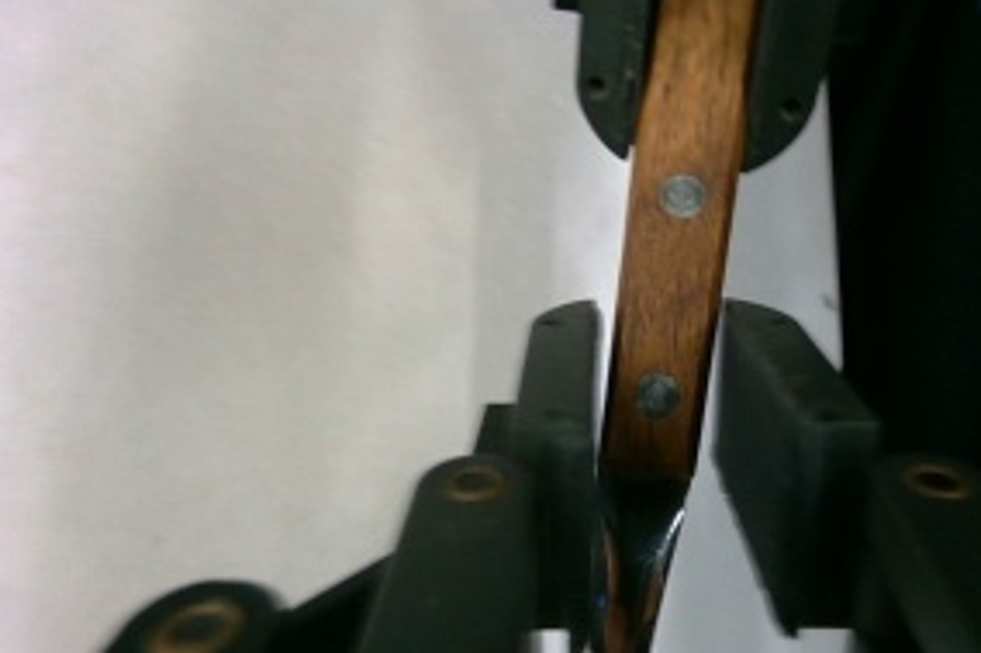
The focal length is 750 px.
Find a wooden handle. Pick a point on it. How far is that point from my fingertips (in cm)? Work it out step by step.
Where the fingertips would meet: at (661, 361), depth: about 11.4 cm
Wooden handle: at (692, 112), depth: about 8.4 cm
Ahead = object depth - fingertip depth = 8.4 - 11.4 = -3.0 cm
Right of the fingertips: about 0.1 cm
Down from the fingertips: about -3.0 cm
Total distance = sqrt(ahead^2 + right^2 + down^2) = sqrt((-3.0)^2 + 0.1^2 + (-3.0)^2) = 4.2 cm
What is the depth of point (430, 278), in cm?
16.3
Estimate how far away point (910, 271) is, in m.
0.181
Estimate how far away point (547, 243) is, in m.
0.164
